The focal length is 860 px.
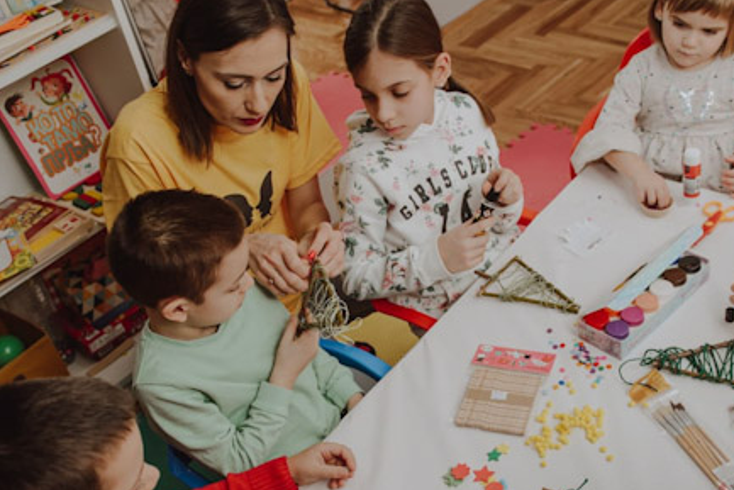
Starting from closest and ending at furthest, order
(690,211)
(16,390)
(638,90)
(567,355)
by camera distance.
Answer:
(16,390) < (567,355) < (690,211) < (638,90)

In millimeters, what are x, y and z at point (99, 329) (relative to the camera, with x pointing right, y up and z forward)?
(-810, -260, 2641)

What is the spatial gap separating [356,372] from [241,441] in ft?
1.30

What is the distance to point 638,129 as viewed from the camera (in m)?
2.26

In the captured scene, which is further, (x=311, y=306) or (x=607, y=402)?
(x=311, y=306)

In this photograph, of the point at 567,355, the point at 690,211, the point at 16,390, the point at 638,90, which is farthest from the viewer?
the point at 638,90

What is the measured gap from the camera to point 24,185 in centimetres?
262

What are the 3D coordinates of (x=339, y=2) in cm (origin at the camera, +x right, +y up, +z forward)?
(-14, 132, 482)

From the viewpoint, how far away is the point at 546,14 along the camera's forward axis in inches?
171

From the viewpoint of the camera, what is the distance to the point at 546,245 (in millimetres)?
1792

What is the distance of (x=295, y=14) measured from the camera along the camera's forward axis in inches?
190

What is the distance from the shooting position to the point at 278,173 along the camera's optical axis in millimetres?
2118

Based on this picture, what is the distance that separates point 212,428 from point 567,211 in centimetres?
89

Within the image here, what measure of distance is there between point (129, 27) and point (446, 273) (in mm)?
1189

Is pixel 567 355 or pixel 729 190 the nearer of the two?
pixel 567 355

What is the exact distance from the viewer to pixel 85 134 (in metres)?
2.61

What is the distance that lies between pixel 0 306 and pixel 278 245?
1.20 meters

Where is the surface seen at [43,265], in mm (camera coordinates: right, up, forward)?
(-859, -57, 2335)

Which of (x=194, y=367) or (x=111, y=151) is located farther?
(x=111, y=151)

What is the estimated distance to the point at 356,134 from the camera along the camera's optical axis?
2000 mm

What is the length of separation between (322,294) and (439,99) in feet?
1.90

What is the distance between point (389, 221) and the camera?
6.44 ft

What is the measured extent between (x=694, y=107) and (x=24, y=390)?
1.67 meters
